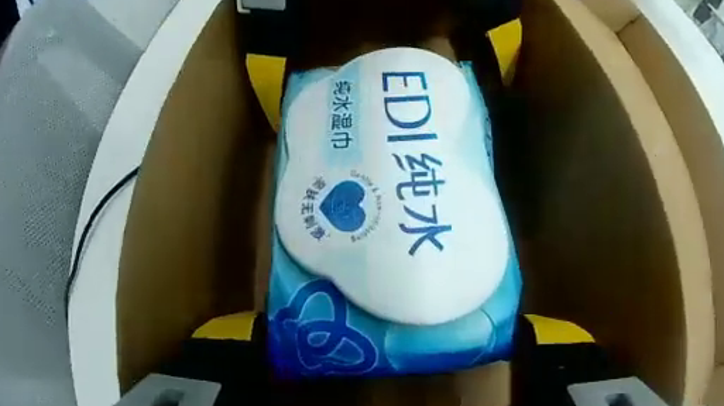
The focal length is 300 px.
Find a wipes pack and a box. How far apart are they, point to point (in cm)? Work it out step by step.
Wipes pack: at (397, 277), depth ≈ 8.1 cm
Box: at (592, 171), depth ≈ 9.2 cm
Gap across the image ≈ 8.0 cm
Depth gap = 9.2 − 8.1 = 1.1 cm
Distance = √(gap across the image² + depth gap²) = √(8.0² + 1.1²) = 8.1 cm
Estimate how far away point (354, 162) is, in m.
0.097
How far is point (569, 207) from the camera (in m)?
0.106
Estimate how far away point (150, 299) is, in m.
0.061
